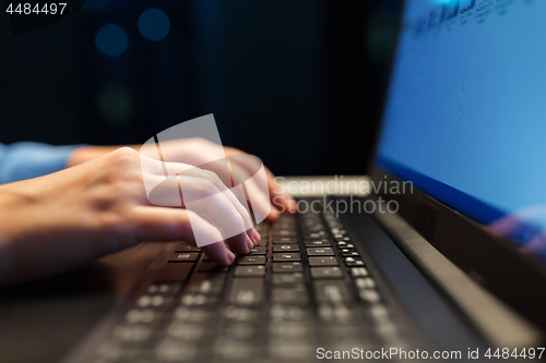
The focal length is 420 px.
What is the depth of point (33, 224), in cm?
18.9
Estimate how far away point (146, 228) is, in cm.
19.5
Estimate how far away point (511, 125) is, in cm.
17.0
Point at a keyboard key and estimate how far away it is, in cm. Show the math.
Location: (289, 314)
Opposite edges: (270, 312), (311, 316)
Apparent size = sqrt((311 - 270)**2 + (316 - 312)**2) = 41 px
Real size ~ 1.5 cm
Distance from the camera = focal length * real size / apparent size = 420 * 1.5 / 41 = 15.4 cm
